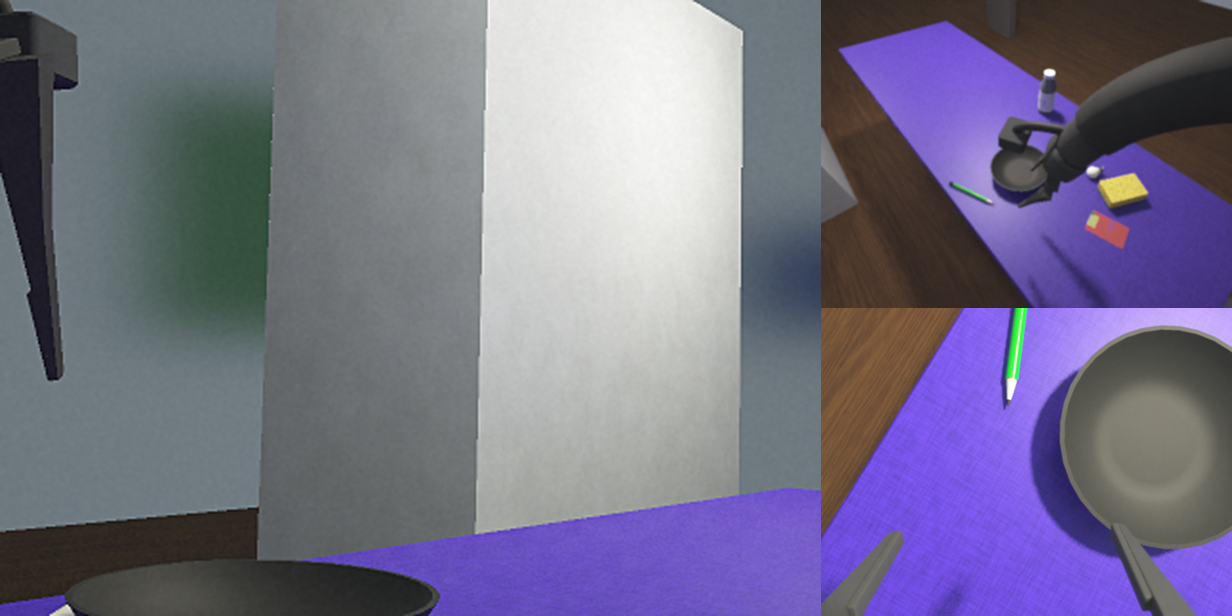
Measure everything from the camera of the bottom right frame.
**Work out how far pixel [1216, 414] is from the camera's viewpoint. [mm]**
roughly 235 millimeters

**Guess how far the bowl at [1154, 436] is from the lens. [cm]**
roughly 23.6 centimeters

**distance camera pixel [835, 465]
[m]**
roughly 0.866 meters

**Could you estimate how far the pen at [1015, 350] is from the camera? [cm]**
roughly 22.9 centimeters

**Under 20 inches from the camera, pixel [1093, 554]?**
yes

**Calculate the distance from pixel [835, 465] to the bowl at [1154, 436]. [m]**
roughly 0.884 meters

